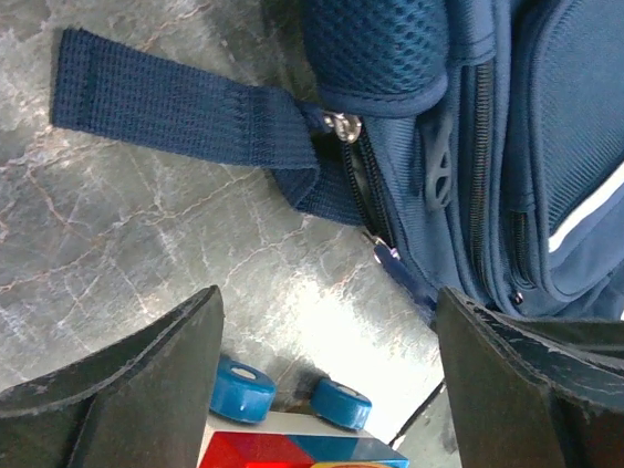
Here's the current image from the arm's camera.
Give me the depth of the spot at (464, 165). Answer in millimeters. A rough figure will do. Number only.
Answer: 176
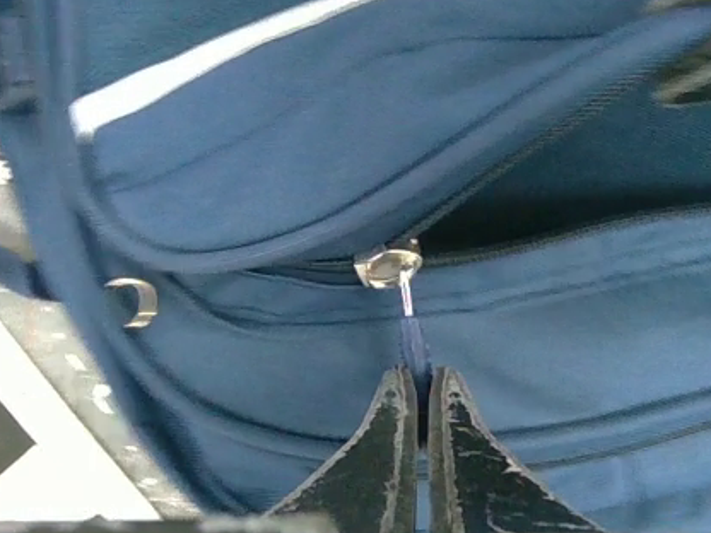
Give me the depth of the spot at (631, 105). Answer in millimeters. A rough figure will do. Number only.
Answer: 181
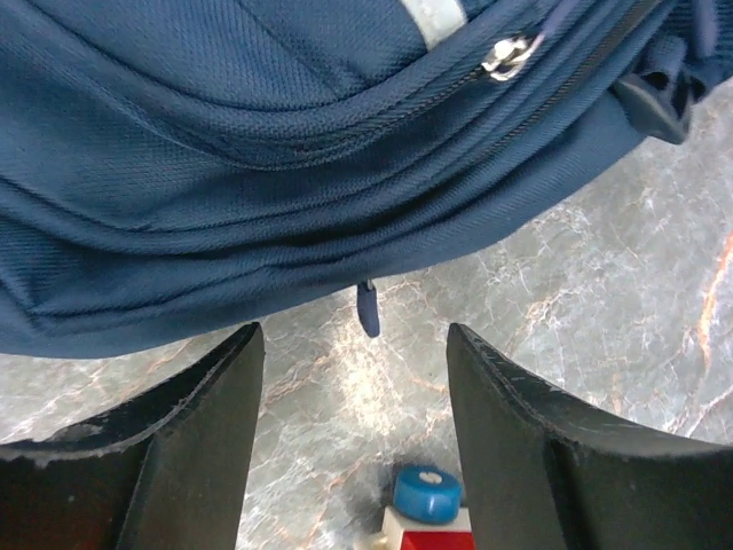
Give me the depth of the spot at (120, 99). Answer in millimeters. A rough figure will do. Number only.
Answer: 87
